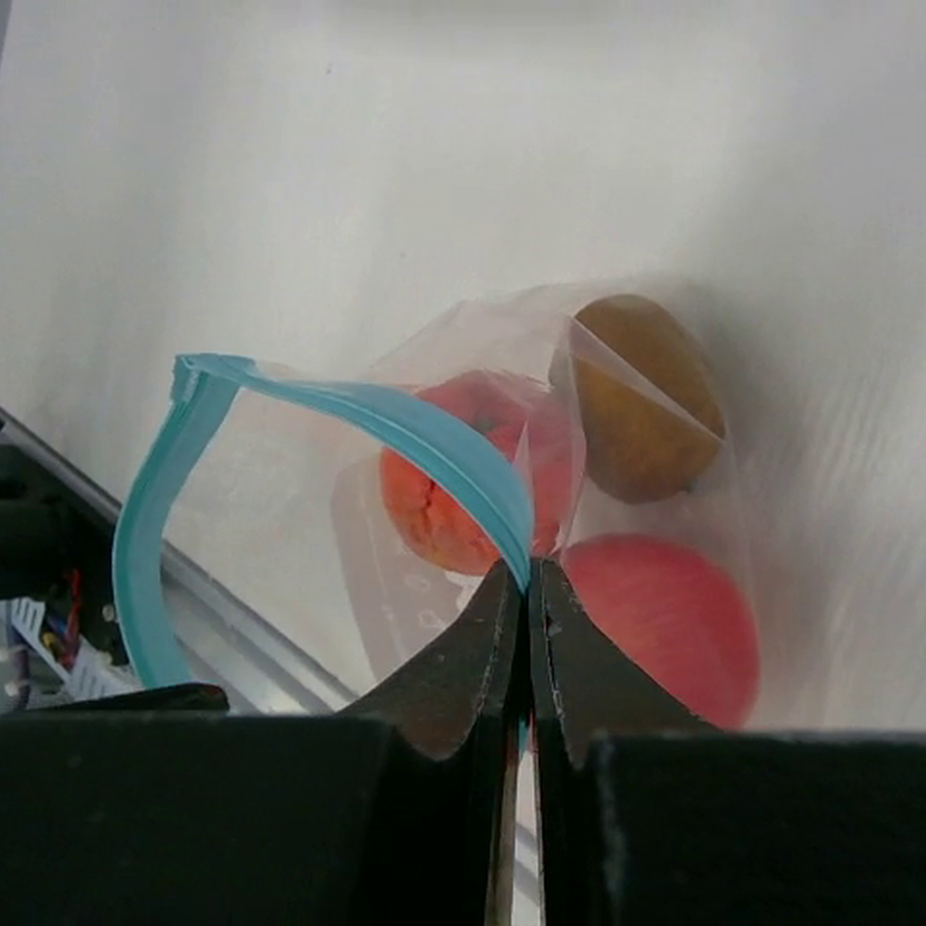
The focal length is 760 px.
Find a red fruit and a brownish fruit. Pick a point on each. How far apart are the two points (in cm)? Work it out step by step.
Red fruit: at (676, 616), depth ≈ 21.9 cm
Brownish fruit: at (651, 444), depth ≈ 23.3 cm
Difference across the image ≈ 5.1 cm
Depth difference = 23.3 − 21.9 = 1.4 cm
Straight-line distance = √(difference across the image² + depth difference²) = √(5.1² + 1.4²) = 5.3 cm
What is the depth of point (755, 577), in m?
0.261
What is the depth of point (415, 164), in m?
0.341
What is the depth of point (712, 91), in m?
0.269
